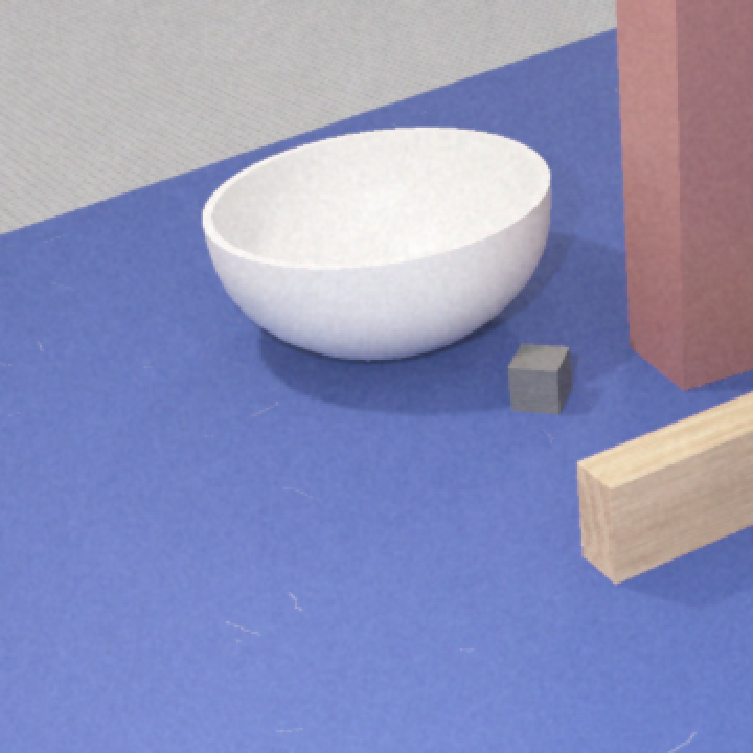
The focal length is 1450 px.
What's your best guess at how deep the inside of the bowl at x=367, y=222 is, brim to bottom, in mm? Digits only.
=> 72
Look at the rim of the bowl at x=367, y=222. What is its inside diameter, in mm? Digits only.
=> 165
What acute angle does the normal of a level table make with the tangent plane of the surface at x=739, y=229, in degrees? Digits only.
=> 0
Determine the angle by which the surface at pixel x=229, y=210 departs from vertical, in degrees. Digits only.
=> 3
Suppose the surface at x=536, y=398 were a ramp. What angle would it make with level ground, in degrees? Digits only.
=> 90
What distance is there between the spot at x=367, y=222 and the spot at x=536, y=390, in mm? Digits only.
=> 187
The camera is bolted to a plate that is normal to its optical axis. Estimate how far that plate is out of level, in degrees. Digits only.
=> 61
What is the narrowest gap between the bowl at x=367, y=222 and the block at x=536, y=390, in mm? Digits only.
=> 22
